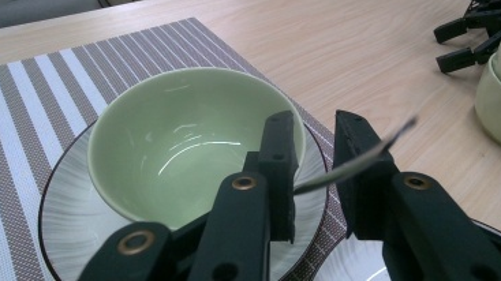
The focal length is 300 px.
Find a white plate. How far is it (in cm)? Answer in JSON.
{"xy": [79, 221], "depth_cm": 18.6}
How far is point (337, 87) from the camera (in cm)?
33.5
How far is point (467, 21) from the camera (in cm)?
41.1
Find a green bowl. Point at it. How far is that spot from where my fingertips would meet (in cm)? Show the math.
Where the fingertips would meet: at (312, 134), depth ≈ 11.2 cm
Green bowl: at (178, 131), depth ≈ 22.1 cm
Forward = object depth − fingertip depth = 22.1 − 11.2 = 10.9 cm
Right of the fingertips ≈ -9.0 cm
Down from the fingertips ≈ 0.5 cm
Straight-line distance = √(forward² + right² + down²) = √(10.9² + (-9.0)² + 0.5²) = 14.1 cm
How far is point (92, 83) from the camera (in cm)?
29.4
